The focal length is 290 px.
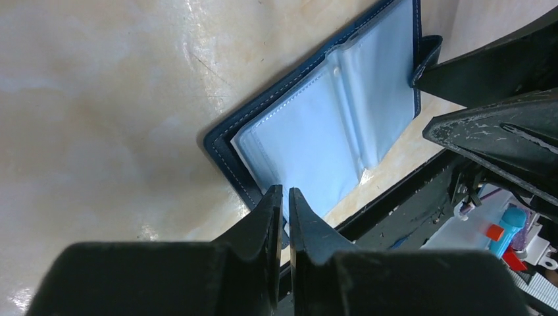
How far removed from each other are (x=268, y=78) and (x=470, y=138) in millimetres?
112

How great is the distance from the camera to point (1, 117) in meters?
0.083

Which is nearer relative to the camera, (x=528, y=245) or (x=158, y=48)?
(x=158, y=48)

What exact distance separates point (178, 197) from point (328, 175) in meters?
0.086

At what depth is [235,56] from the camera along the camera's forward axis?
119 mm

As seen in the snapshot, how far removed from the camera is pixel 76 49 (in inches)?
3.41

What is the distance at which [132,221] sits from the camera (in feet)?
0.394

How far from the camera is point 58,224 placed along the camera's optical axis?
103 mm

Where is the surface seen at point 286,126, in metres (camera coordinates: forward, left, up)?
(0.139, -0.001, 0.015)

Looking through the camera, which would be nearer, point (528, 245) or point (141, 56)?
point (141, 56)

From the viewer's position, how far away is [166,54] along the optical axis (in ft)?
0.338

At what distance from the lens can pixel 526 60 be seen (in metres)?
0.178

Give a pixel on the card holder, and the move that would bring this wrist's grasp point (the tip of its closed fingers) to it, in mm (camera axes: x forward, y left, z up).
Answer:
(329,131), offset (7, -25, 34)

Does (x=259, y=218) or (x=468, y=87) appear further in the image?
(x=468, y=87)

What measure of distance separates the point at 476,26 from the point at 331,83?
187 millimetres

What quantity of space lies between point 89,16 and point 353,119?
0.422ft

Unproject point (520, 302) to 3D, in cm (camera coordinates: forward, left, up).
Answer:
(3.0, -2.5, -1.5)

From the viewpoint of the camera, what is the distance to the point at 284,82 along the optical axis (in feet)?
0.451
